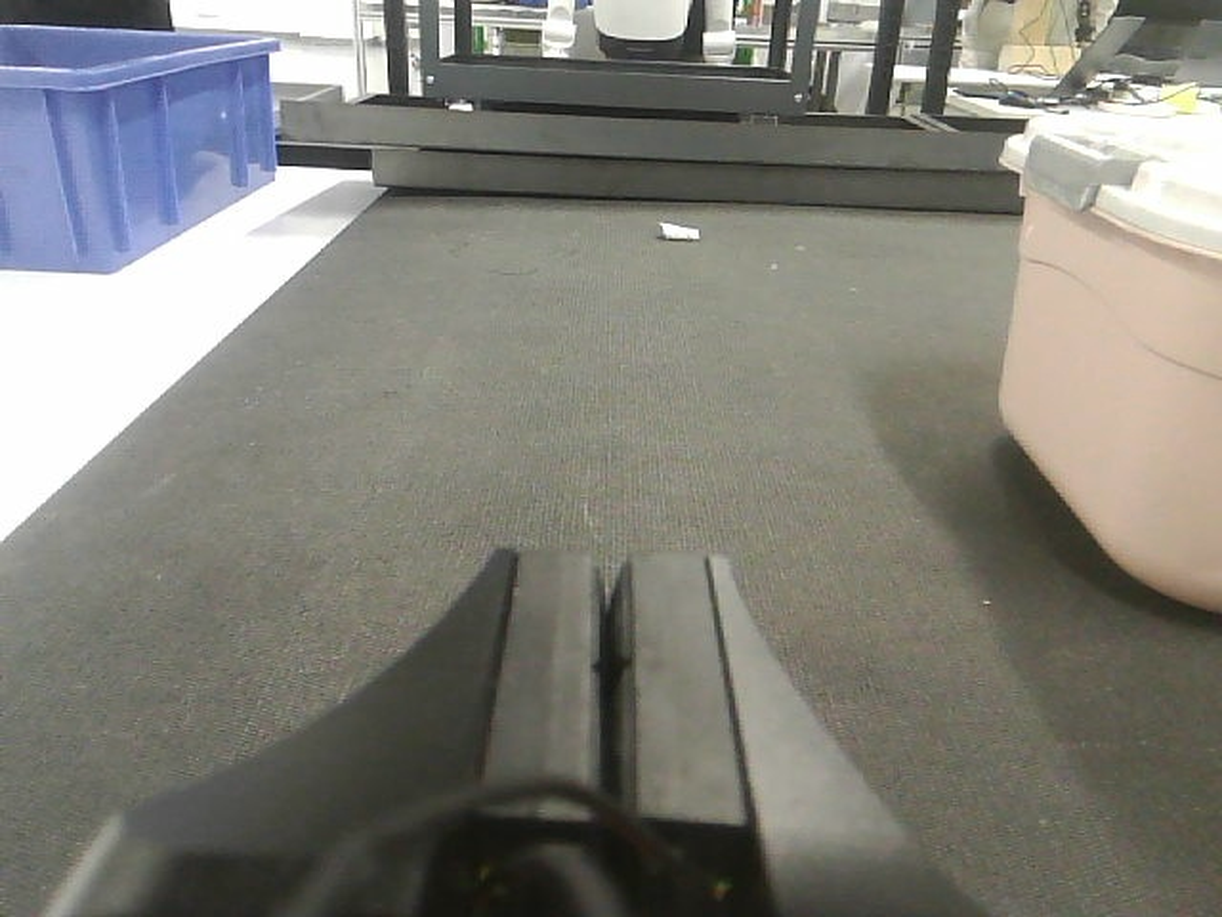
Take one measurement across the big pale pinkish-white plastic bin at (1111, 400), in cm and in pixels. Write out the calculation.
True size ≈ 19.5 cm
Edges: (1111, 117), (1111, 556)
Size in the image = 556 − 117 = 439 px
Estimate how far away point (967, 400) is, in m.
0.55
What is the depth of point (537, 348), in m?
0.61
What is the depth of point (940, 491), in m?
0.45
